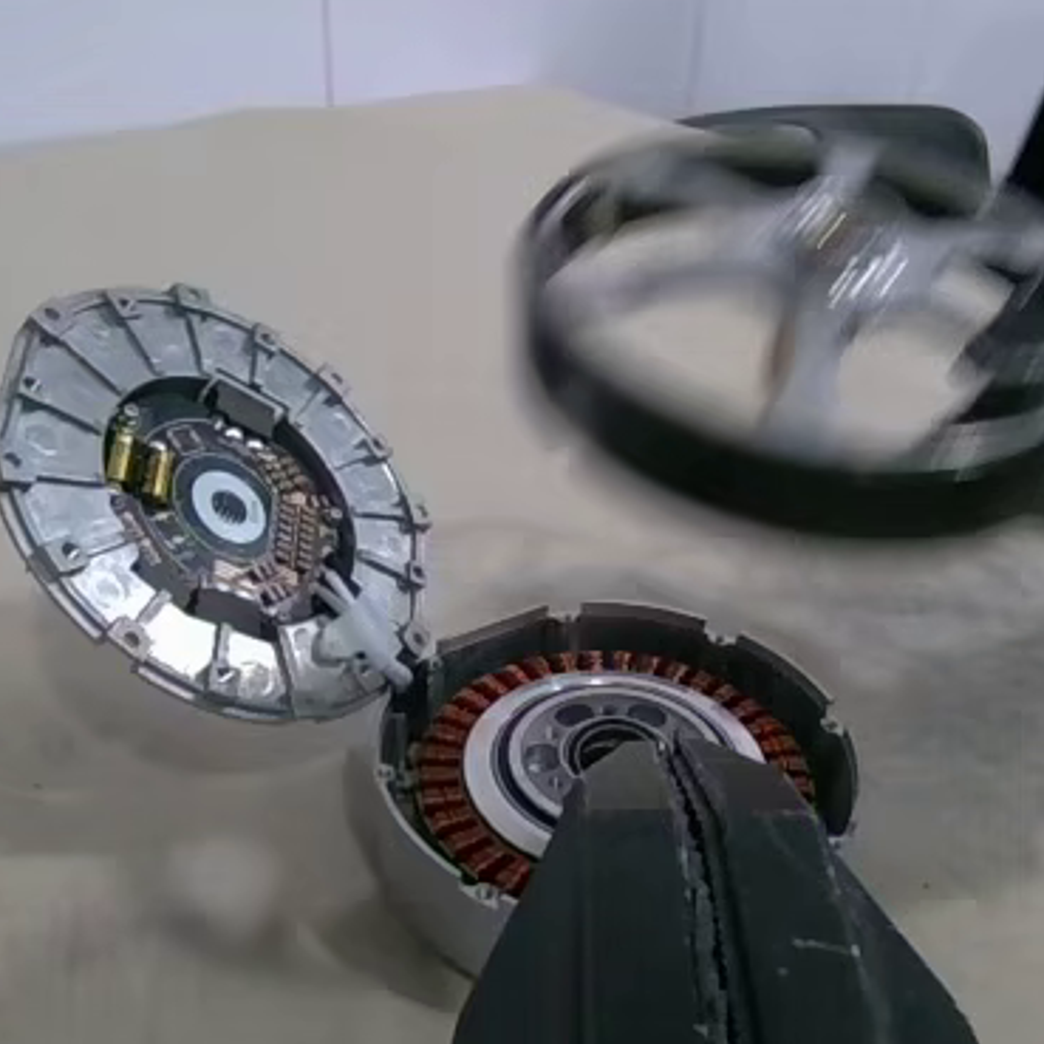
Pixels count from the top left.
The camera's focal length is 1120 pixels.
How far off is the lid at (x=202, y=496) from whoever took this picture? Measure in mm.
209
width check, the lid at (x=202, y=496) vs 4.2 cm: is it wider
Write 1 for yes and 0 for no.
1
